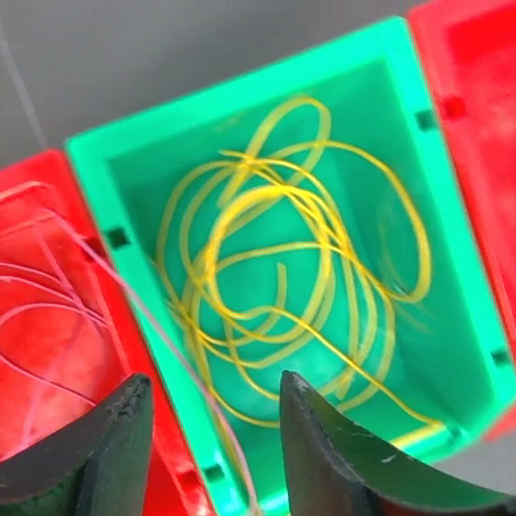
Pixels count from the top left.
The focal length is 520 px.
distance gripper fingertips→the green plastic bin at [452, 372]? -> Something like 4.7 inches.
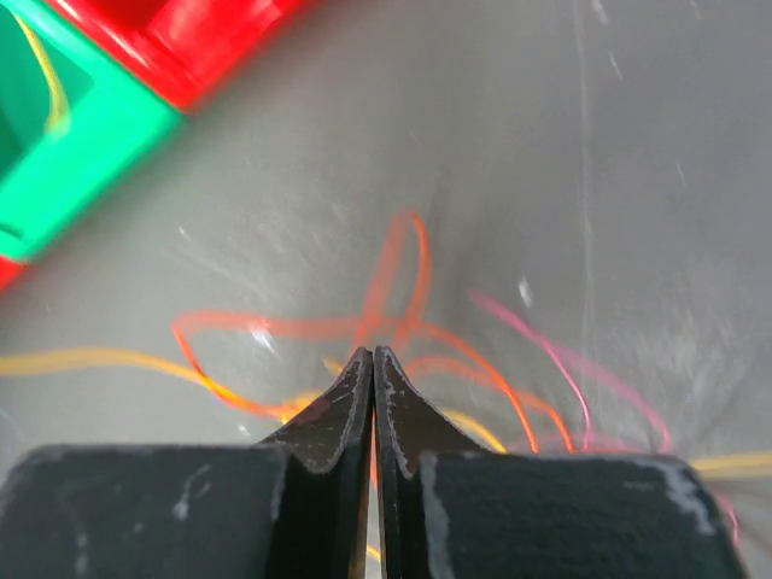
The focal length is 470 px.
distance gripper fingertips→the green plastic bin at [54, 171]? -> Something like 6.6 inches.
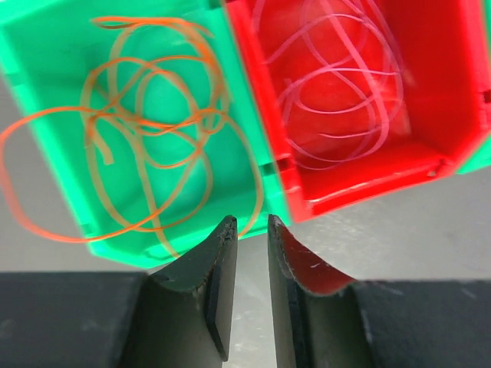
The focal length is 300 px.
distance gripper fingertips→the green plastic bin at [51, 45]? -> Something like 6.4 inches.
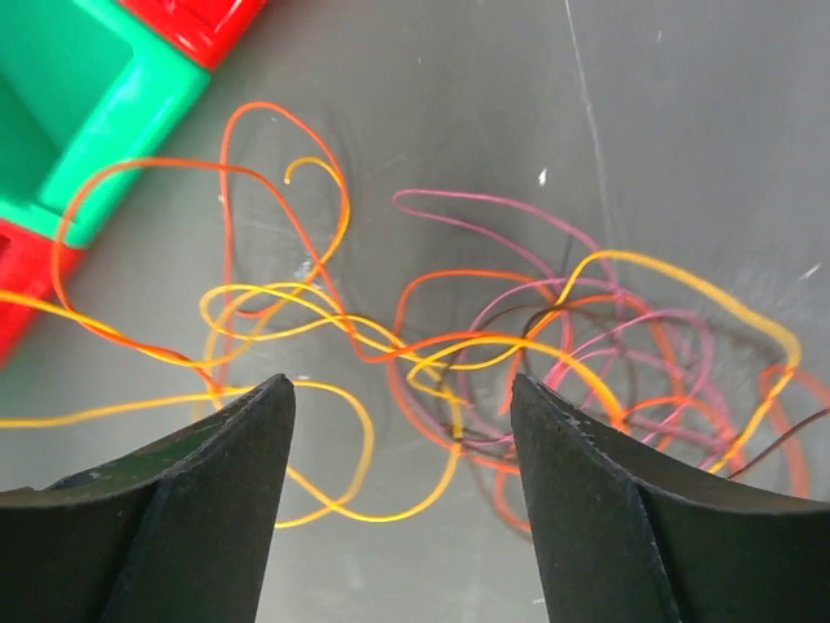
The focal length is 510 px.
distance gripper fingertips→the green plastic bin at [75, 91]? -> Something like 11.0 inches.
